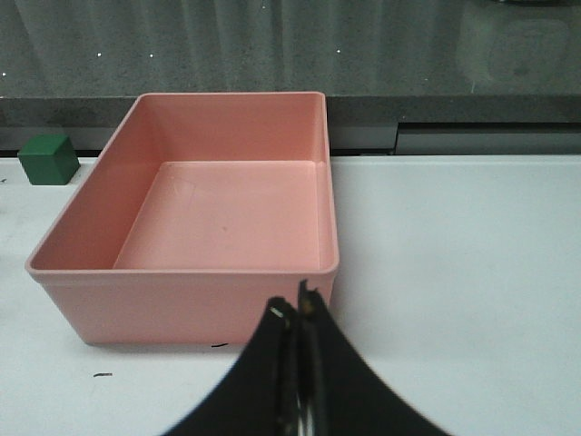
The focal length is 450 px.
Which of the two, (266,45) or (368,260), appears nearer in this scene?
(368,260)

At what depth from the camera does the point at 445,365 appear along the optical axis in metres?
0.383

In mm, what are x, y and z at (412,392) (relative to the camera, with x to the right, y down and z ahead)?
(101, 150, 365)

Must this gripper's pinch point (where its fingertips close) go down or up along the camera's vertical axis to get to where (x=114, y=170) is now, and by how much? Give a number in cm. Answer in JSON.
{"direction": "up", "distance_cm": 7.2}

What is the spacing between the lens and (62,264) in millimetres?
386

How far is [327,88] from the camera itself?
60.7 cm

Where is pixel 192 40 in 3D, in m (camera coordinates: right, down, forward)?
(-0.164, -0.287, 0.772)

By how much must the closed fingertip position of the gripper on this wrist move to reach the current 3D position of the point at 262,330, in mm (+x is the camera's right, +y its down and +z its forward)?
(-8, -6, -23)

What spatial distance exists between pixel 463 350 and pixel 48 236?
1.199ft

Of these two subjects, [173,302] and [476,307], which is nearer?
[173,302]

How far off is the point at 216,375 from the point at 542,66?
61.1cm

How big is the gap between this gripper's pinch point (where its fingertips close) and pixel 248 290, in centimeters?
23.3

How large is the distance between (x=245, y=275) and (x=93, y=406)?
6.57 inches

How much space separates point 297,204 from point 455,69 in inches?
12.33

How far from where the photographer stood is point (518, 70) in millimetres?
639

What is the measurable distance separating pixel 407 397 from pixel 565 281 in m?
0.220

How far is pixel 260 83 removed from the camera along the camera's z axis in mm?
626

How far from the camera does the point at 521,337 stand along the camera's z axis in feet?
1.323

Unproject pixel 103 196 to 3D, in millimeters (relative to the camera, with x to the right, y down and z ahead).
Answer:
(-189, -11, 462)

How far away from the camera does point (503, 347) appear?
1.299 ft

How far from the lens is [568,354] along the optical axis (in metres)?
0.389

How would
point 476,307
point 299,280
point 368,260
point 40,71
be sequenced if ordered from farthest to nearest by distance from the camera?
point 40,71 > point 368,260 > point 476,307 > point 299,280

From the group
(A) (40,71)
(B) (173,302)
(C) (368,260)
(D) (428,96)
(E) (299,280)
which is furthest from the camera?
(A) (40,71)

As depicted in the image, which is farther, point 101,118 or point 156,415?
point 101,118

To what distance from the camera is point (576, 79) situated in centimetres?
61.3

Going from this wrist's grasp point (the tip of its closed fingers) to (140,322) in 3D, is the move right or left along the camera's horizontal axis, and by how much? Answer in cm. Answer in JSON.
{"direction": "left", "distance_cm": 12.7}

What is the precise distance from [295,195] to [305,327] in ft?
1.566
